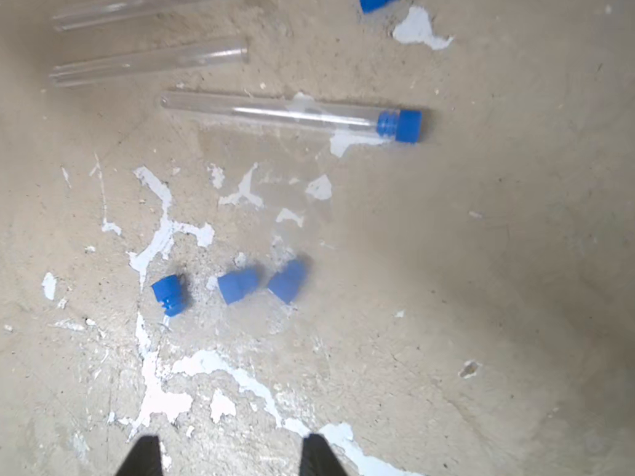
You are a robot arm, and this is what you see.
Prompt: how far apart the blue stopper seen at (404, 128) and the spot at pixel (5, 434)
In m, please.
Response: 0.309 meters

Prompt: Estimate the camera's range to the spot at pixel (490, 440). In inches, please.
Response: 8.6 inches

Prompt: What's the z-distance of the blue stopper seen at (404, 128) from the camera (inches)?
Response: 8.9 inches

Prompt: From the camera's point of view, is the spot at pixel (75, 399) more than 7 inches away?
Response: Yep

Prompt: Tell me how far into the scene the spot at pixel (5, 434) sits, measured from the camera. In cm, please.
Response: 24.5 centimeters

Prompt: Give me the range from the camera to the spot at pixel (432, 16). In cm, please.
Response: 24.5 centimeters

